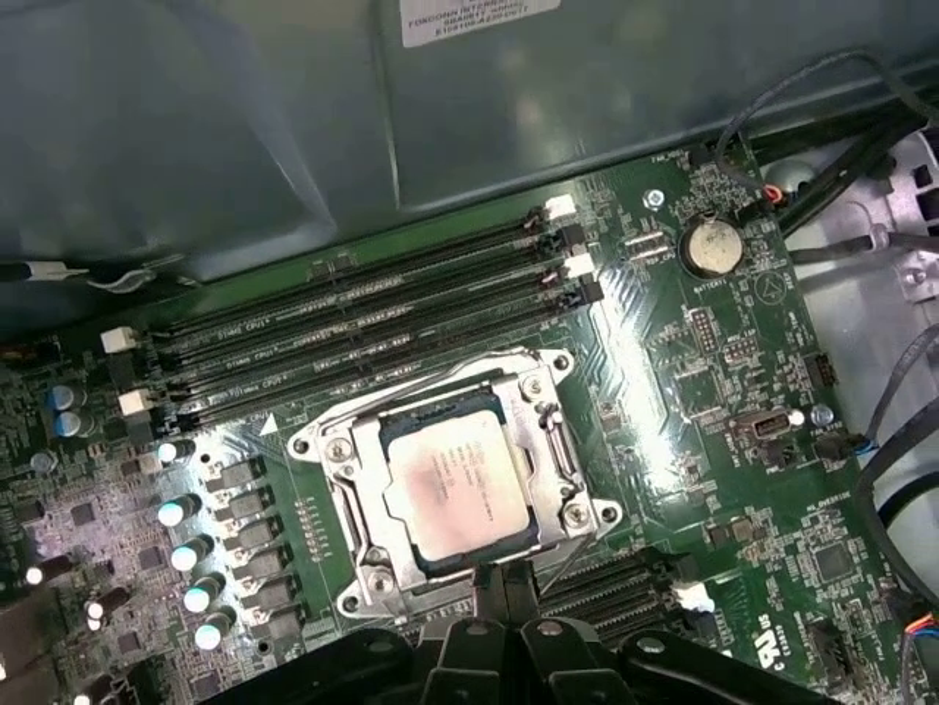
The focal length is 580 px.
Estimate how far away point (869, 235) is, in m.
0.234
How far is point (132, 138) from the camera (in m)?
0.110
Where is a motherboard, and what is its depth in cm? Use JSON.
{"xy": [575, 375], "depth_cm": 20.8}
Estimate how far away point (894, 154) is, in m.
0.232
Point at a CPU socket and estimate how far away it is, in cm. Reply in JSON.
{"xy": [451, 469], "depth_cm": 19.4}
